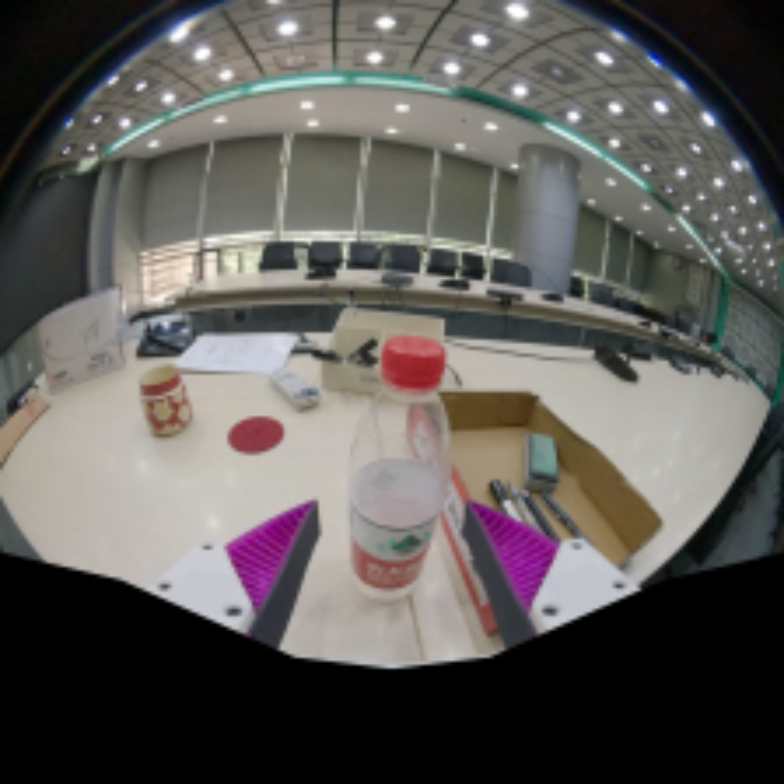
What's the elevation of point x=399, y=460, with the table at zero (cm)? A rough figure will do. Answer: 17 cm.
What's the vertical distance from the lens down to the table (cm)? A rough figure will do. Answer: 27 cm.
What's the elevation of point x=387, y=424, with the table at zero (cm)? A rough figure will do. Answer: 19 cm.
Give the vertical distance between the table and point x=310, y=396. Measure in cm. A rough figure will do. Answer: 2 cm.
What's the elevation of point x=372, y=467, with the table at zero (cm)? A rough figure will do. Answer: 16 cm.
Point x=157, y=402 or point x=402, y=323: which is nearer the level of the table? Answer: Point x=157, y=402.
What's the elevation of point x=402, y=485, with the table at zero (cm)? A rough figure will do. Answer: 16 cm.
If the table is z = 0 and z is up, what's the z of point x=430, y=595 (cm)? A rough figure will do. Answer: 0 cm.
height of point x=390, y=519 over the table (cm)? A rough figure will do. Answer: 13 cm.
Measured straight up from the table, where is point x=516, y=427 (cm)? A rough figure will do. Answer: 0 cm.
